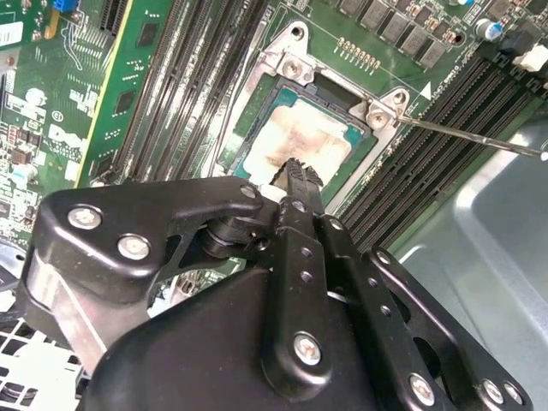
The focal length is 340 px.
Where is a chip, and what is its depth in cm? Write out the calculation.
Position in the image: (126, 98)
Endpoints: (120, 113), (129, 90)
Size in the image = √((129 - 120)² + (113 - 90)²) = 25 px
True size ≈ 1.0 cm
Depth = focal length × true size / size in the image = 340 × 1.0 / 25 = 13.6 cm
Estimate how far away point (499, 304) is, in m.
0.14
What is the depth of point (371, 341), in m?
0.08
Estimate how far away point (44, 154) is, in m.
0.17
